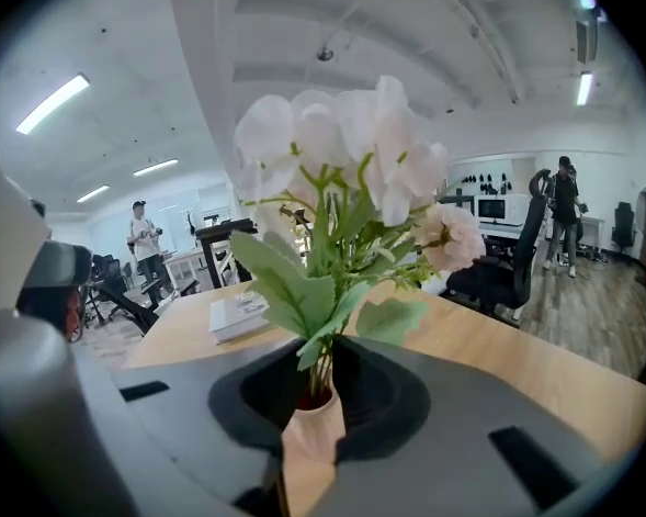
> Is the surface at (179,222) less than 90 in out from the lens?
no
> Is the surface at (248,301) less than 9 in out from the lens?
no
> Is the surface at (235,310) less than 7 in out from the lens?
no
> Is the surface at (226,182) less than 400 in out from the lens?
yes
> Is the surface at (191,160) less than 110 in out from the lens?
no
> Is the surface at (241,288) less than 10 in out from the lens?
no
